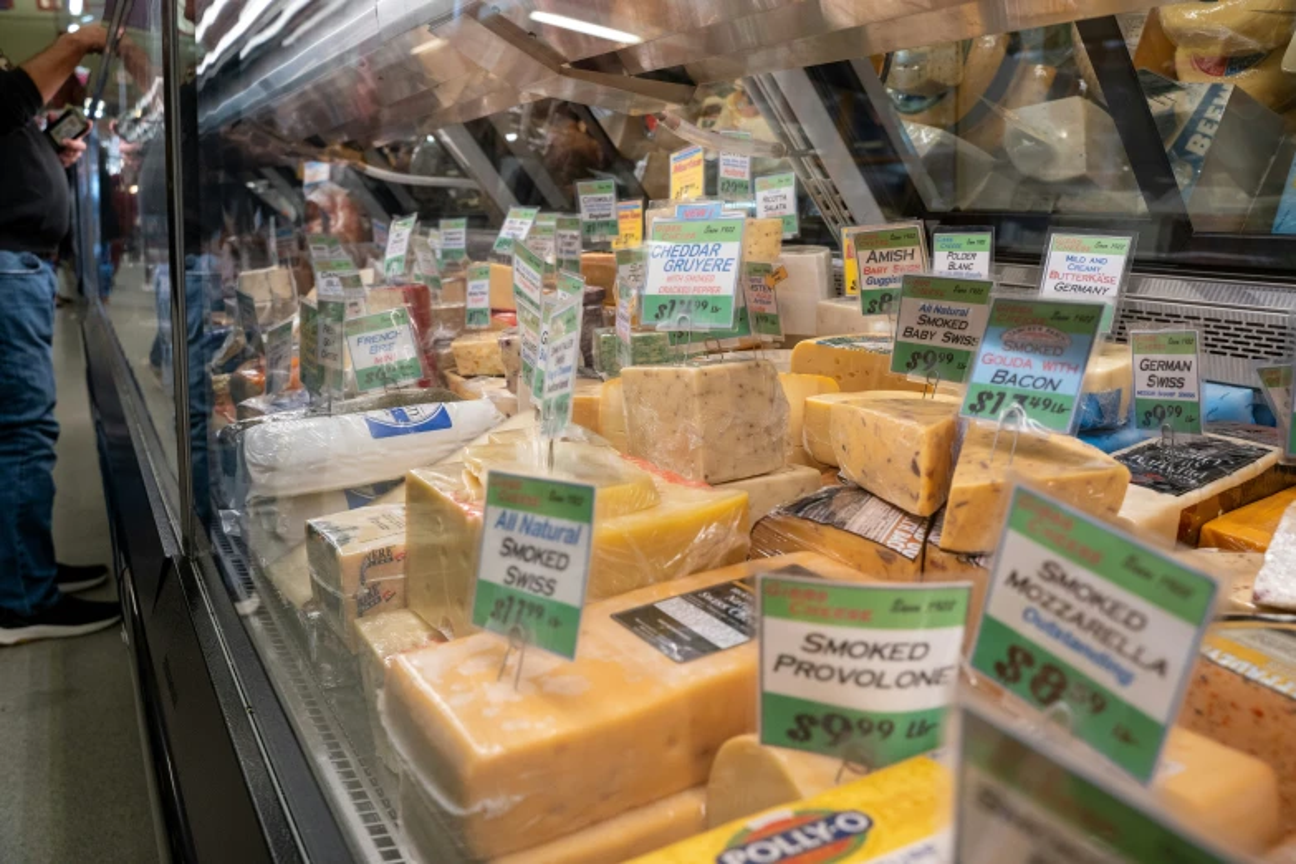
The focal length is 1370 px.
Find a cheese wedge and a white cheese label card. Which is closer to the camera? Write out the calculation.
Cheese wedge: pixel (583, 712), depth ~ 78.3 cm
White cheese label card: pixel (858, 666), depth ~ 67.7 cm
Comparison: 67.7 < 78.3
Closer to the camera: white cheese label card
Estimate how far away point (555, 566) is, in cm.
76.1
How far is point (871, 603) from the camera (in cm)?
66.6
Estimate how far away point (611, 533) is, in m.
0.95
